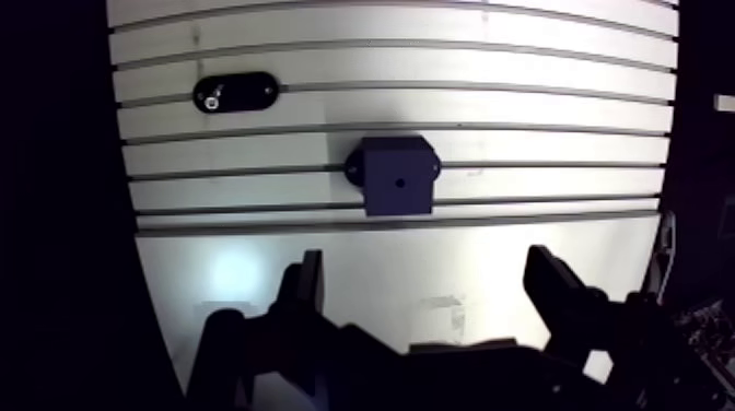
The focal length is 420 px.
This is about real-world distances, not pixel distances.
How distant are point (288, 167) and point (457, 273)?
26.9 centimetres

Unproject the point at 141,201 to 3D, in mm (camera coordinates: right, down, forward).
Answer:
(-284, -11, 518)

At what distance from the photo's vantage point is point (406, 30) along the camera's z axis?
0.452 metres

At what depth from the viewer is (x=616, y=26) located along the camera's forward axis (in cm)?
45.1

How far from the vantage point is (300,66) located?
0.465m

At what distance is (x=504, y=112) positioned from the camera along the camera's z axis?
1.611 ft

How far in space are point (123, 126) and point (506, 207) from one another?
52.0 centimetres

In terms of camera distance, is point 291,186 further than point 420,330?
No

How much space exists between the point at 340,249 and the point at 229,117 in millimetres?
219

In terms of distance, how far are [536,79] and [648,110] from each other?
202 millimetres

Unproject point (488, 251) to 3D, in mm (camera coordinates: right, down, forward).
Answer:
(187, 58, 552)

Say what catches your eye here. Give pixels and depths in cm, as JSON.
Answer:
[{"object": "counter", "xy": [493, 108], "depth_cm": 48.9}]

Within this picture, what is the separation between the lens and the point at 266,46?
461 millimetres

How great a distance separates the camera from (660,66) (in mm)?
469

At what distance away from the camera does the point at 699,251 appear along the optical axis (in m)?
1.588

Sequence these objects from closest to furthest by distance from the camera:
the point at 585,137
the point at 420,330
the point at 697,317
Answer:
the point at 585,137, the point at 420,330, the point at 697,317

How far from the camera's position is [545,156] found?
514 millimetres

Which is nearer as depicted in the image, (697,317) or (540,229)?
(540,229)
